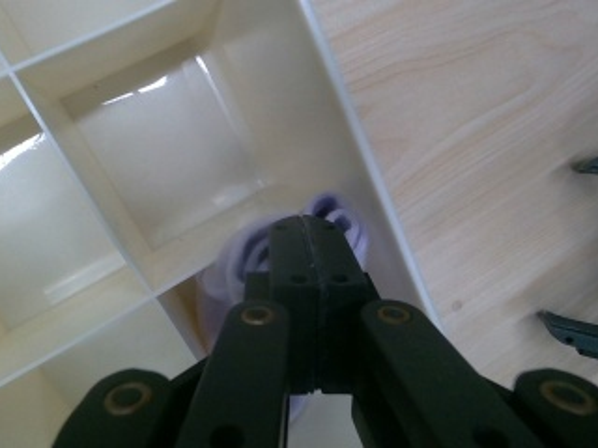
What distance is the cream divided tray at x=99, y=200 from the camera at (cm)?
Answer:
10.5 cm.
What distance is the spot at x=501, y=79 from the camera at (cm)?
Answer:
19.5 cm.
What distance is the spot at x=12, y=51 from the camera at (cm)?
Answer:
11.8 cm.
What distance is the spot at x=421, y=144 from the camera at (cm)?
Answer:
18.6 cm.
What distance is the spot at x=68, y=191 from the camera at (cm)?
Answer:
13.4 cm.
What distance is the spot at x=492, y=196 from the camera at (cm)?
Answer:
20.5 cm.
